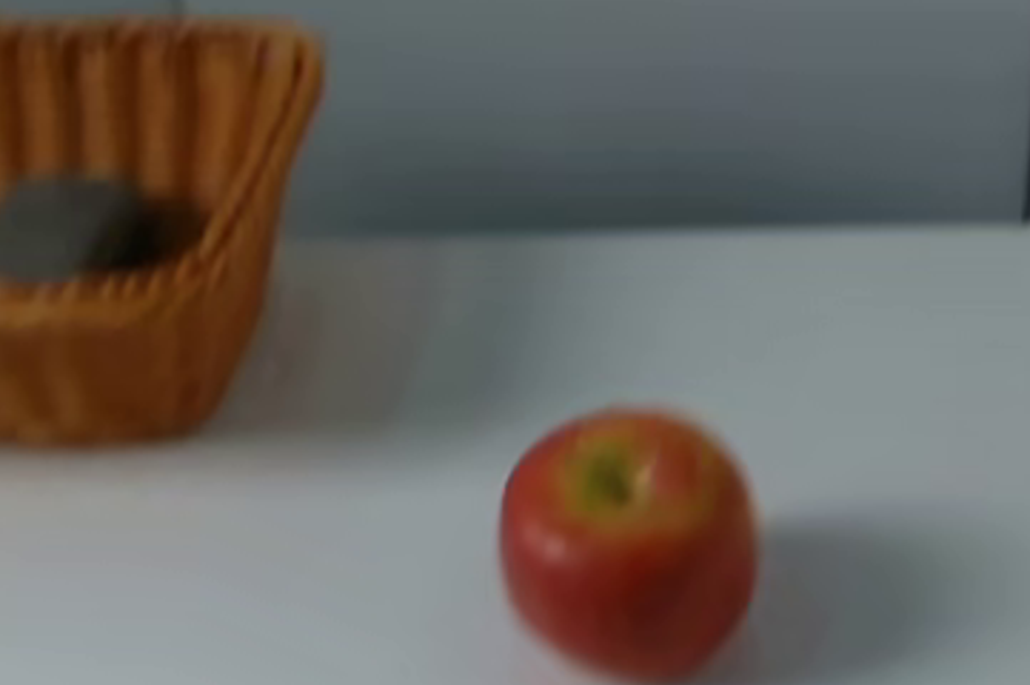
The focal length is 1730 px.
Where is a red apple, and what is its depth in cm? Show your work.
Position in the image: (626, 543)
Endpoints: (629, 409), (629, 680)
Apparent size = 680 - 409 = 271 px
Actual size ≈ 8.0 cm
Depth = focal length * actual size / apparent size = 1730 * 8.0 / 271 = 51.1 cm
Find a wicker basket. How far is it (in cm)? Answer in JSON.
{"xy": [52, 224], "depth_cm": 66.2}
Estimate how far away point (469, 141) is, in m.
0.786
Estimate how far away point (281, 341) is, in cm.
66.4
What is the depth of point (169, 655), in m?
0.540
